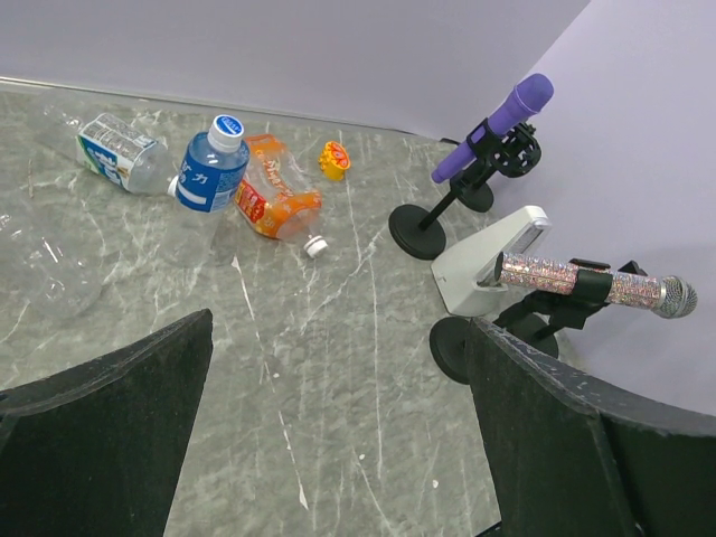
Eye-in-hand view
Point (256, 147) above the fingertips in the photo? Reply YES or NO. YES.
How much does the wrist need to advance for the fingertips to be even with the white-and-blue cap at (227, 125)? The along-axis distance from the fingertips to the white-and-blue cap at (227, 125) works out to 292 mm.
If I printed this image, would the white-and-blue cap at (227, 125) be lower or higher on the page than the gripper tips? The white-and-blue cap at (227, 125) is higher in the image.
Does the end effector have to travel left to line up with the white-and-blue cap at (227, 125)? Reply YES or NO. YES
